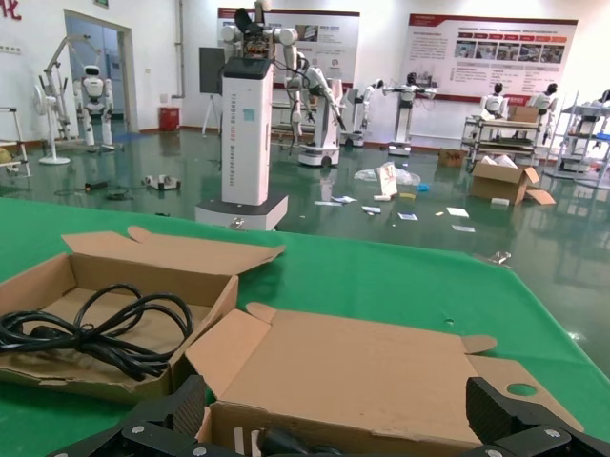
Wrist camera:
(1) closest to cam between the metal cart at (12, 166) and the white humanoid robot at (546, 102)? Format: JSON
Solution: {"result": "metal cart"}
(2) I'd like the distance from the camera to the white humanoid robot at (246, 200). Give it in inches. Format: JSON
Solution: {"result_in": 104.5}
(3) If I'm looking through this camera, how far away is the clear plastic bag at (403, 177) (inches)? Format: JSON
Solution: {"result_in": 192.1}
